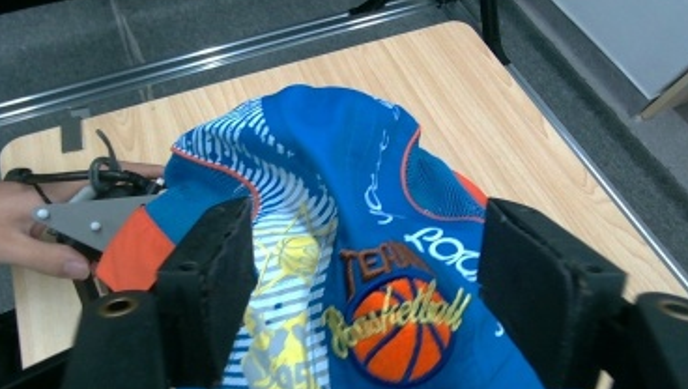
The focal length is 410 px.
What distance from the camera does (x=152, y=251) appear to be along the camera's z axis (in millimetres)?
175

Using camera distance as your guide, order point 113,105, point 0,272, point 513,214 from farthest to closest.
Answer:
point 113,105 → point 0,272 → point 513,214

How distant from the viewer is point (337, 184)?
0.12 metres

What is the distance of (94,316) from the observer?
0.06 metres

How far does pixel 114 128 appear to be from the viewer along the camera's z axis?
44.5 cm

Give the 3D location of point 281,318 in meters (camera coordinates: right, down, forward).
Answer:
(-0.020, 0.041, 0.132)

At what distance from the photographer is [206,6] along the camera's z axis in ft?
4.61

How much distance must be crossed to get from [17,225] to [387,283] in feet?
0.99

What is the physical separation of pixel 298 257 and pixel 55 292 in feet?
1.11

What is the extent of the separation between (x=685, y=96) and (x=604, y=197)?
1210 mm

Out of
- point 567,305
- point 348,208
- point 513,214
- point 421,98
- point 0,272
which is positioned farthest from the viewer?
point 0,272

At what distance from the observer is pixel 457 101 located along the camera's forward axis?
0.51 metres

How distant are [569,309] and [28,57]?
160.7 cm

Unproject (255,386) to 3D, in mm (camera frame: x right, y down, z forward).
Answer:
(-29, 63, 131)

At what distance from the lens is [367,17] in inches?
57.21

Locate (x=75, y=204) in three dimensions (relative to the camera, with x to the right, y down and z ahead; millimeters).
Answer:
(-163, 6, 241)

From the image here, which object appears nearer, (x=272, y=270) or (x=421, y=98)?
(x=272, y=270)

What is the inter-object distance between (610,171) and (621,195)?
8.4 centimetres

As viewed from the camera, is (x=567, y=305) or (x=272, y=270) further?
(x=272, y=270)

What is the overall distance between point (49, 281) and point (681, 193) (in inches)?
60.59

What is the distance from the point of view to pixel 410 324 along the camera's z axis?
11.5cm

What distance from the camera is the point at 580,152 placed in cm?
124.4

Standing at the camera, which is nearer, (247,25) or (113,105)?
(113,105)
